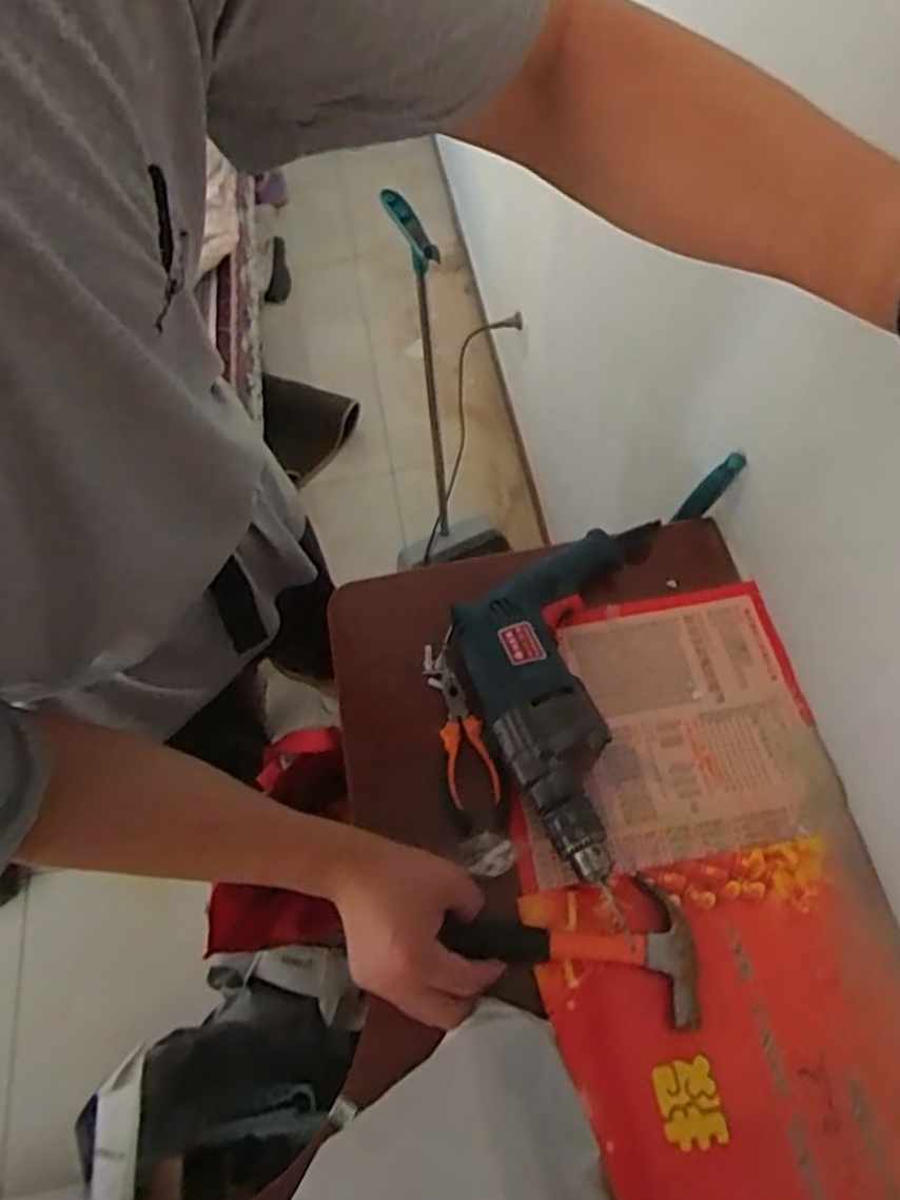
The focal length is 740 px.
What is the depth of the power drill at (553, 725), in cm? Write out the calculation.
Opposite edges: (640, 526), (591, 884)
Physical size ~ 31.3 cm
Apparent size = sqrt((640 - 591)**2 + (884 - 526)**2) = 361 px
Distance = focal length * physical size / apparent size = 740 * 31.3 / 361 = 64.2 cm
